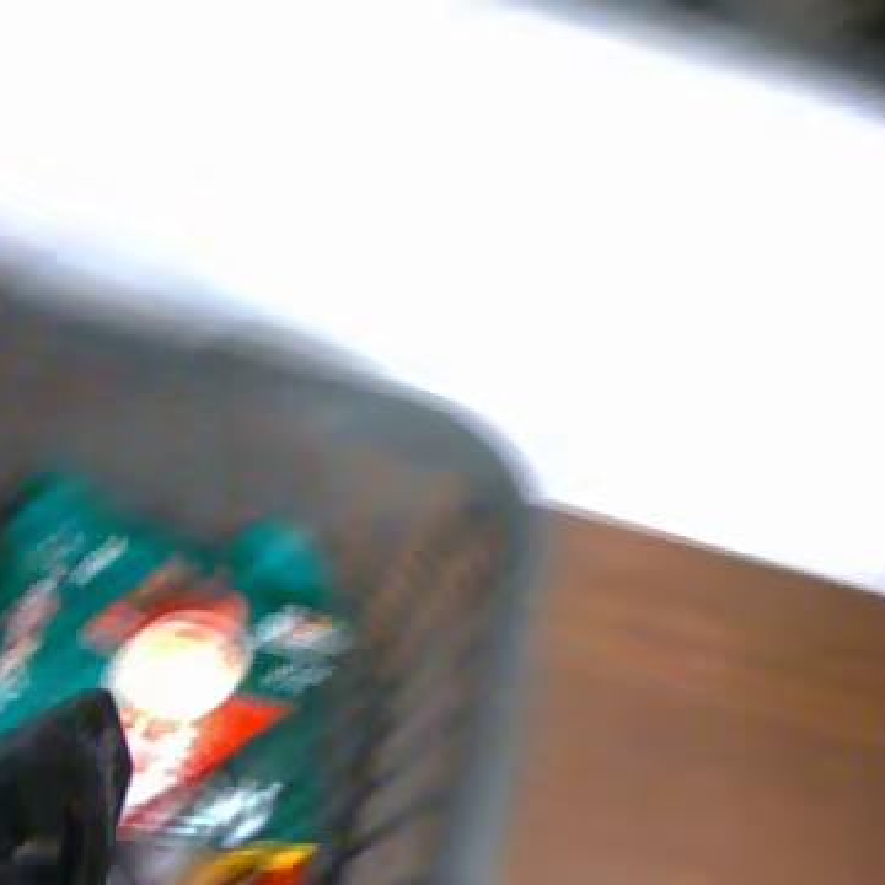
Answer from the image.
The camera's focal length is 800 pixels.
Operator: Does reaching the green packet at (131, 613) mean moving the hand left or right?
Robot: Left, that's it.
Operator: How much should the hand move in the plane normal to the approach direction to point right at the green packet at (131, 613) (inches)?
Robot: Shift 8.0 in left and 7.1 in down.
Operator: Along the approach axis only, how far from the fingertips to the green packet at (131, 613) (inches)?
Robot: Approximately 10.3 in.
